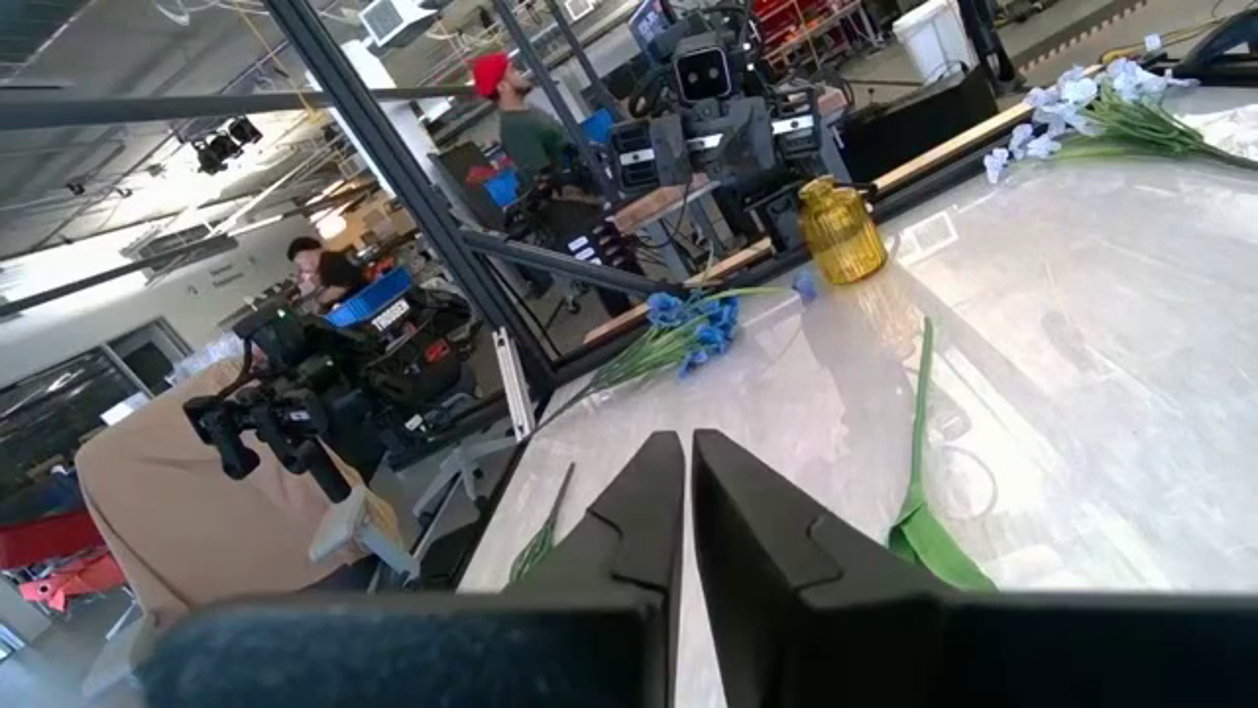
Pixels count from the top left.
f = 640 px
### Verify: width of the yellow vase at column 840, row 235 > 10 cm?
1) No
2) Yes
1

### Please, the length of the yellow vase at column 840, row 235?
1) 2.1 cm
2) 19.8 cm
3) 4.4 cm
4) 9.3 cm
4

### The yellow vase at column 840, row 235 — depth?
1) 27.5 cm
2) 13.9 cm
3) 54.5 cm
3

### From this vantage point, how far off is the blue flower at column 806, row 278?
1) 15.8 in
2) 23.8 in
2

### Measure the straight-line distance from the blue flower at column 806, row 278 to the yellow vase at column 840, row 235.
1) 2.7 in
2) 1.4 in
1

